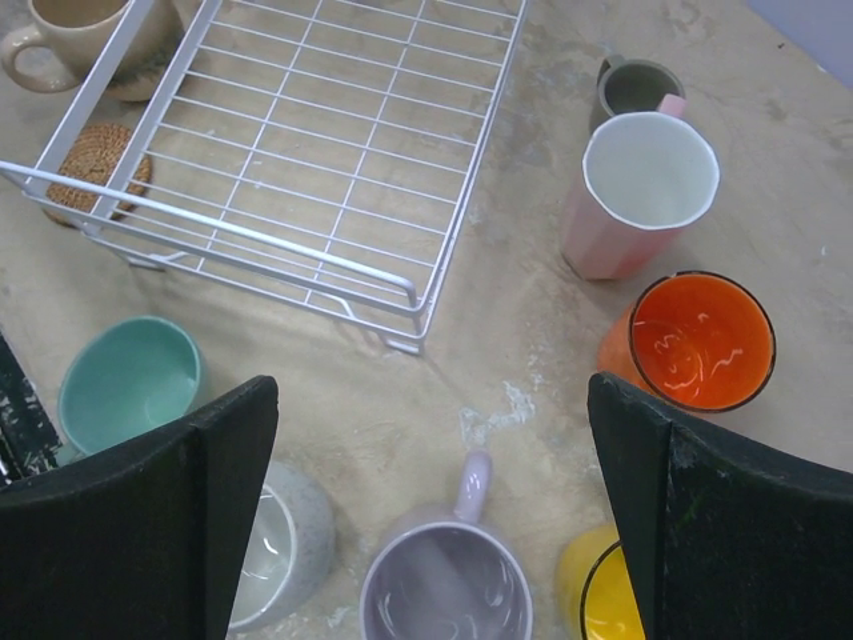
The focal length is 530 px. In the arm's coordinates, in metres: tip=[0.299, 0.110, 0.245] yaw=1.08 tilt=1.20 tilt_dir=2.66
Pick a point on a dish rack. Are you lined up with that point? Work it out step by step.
Dish rack: at (312, 132)
Going straight down, the gripper lands at: (443, 448)
Error right in the picture ≈ -0.113 m
Error up in the picture ≈ 0.268 m
Picture right, in the arm's axes = (cos(yaw), sin(yaw)) = (cos(1.08), sin(1.08)) = (0.471, 0.882)
Picture up, in the arm's axes = (-sin(yaw), cos(yaw)) = (-0.882, 0.471)
Move = error right * picture right + error up * picture up = -0.113 * (0.471, 0.882) + 0.268 * (-0.882, 0.471) = (-0.290, 0.027) m
Target = tip + move = (0.299, 0.110) + (-0.290, 0.027) = (0.009, 0.137) m
Distance to move = sqrt((-0.290)^2 + 0.027^2) = 0.291 m
Lined up (within 0.02 m)? 0.291 >= 0.02, so no
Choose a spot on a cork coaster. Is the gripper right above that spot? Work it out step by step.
Cork coaster: at (96, 152)
Going straight down, the gripper lands at: (443, 448)
Error right in the picture ≈ -0.298 m
Error up in the picture ≈ 0.248 m
Picture right, in the arm's axes = (cos(yaw), sin(yaw)) = (cos(1.08), sin(1.08)) = (0.471, 0.882)
Picture up, in the arm's axes = (-sin(yaw), cos(yaw)) = (-0.882, 0.471)
Move = error right * picture right + error up * picture up = -0.298 * (0.471, 0.882) + 0.248 * (-0.882, 0.471) = (-0.359, -0.146) m
Target = tip + move = (0.299, 0.110) + (-0.359, -0.146) = (-0.060, -0.036) m
Distance to move = sqrt((-0.359)^2 + (-0.146)^2) = 0.388 m
Lined up (within 0.02 m)? 0.388 >= 0.02, so no
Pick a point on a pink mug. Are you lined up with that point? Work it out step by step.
Pink mug: at (647, 183)
Going straight down, the gripper lands at: (443, 448)
Error right in the picture ≈ 0.142 m
Error up in the picture ≈ 0.172 m
Picture right, in the arm's axes = (cos(yaw), sin(yaw)) = (cos(1.08), sin(1.08)) = (0.471, 0.882)
Picture up, in the arm's axes = (-sin(yaw), cos(yaw)) = (-0.882, 0.471)
Move = error right * picture right + error up * picture up = 0.142 * (0.471, 0.882) + 0.172 * (-0.882, 0.471) = (-0.085, 0.206) m
Target = tip + move = (0.299, 0.110) + (-0.085, 0.206) = (0.214, 0.316) m
Distance to move = sqrt((-0.085)^2 + 0.206^2) = 0.223 m
Lined up (within 0.02 m)? 0.223 >= 0.02, so no
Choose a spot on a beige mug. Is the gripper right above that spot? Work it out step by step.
Beige mug: at (157, 34)
Going straight down, the gripper lands at: (443, 448)
Error right in the picture ≈ -0.224 m
Error up in the picture ≈ 0.315 m
Picture right, in the arm's axes = (cos(yaw), sin(yaw)) = (cos(1.08), sin(1.08)) = (0.471, 0.882)
Picture up, in the arm's axes = (-sin(yaw), cos(yaw)) = (-0.882, 0.471)
Move = error right * picture right + error up * picture up = -0.224 * (0.471, 0.882) + 0.315 * (-0.882, 0.471) = (-0.383, -0.049) m
Target = tip + move = (0.299, 0.110) + (-0.383, -0.049) = (-0.084, 0.061) m
Distance to move = sqrt((-0.383)^2 + (-0.049)^2) = 0.386 m
Lined up (within 0.02 m)? 0.386 >= 0.02, so no
